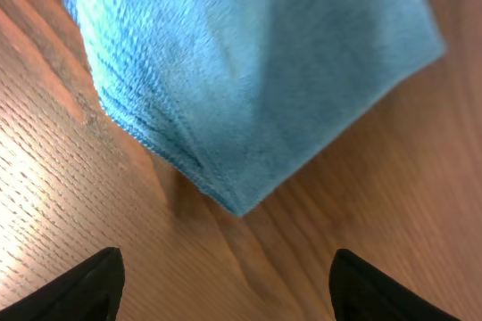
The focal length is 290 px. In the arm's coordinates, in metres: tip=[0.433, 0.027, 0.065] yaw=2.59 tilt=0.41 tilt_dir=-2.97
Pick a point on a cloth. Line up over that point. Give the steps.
Cloth: at (236, 79)
Where the gripper would land: (181, 195)
Offset right in the image: about 0.030 m
Offset up in the image: about 0.064 m
Image right, in the arm's axes = (cos(yaw), sin(yaw)) = (cos(2.59), sin(2.59)) = (-0.852, 0.524)
Image up, in the arm's axes = (-sin(yaw), cos(yaw)) = (-0.524, -0.852)
Move = offset right * image right + offset up * image up = 0.030 * (-0.852, 0.524) + 0.064 * (-0.524, -0.852) = (-0.059, -0.039) m
Target = tip + move = (0.433, 0.027) + (-0.059, -0.039) = (0.374, -0.012) m
Length of the move = sqrt((-0.059)^2 + (-0.039)^2) = 0.071 m
Lined up before the move (within 0.02 m)? 0.071 >= 0.02, so no
